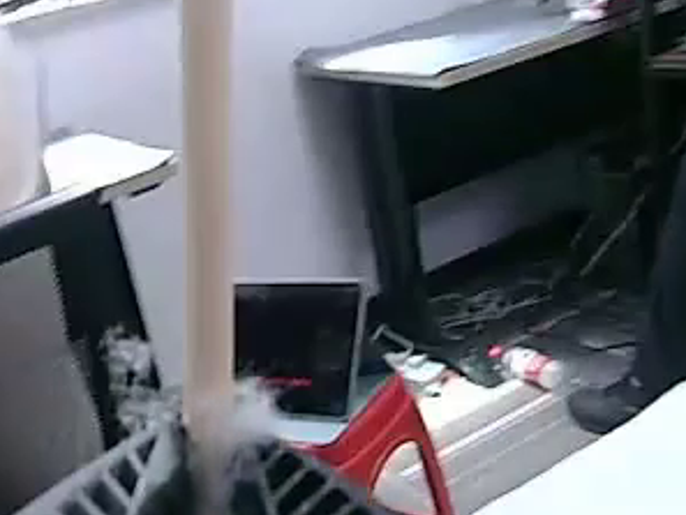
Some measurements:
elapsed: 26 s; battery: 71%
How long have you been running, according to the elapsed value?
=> 26 seconds
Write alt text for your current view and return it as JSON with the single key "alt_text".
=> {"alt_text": "Gripper camera view of a cluttered room with desks, an open laptop, a red plastic object, a fallen bottle and a person's dark shoe."}
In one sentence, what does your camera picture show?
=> It shows a messy area around some desks, with an open laptop, a red plastic object, a bottle on its side and a person's leg, seen behind a tan pole-like object and the gripper's dark fingers.
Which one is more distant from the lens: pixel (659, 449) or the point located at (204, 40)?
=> pixel (659, 449)
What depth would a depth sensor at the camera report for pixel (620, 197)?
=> 2.45 meters
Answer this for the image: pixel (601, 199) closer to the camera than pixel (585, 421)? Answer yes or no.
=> no
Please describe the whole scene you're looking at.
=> A cluttered room with dark-legged desks along a pale wall is in view, with a tan pole-like object running down the front of the picture. Below the desks are an open laptop with a dark screen, a red plastic object that looks like part of a stool or chair, a bottle lying on its side and a tangle of cables. Someone's dark trouser leg and shoe are at the right, and dark slatted gripper fingers show at the bottom.
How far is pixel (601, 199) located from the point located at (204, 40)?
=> 2.45 meters
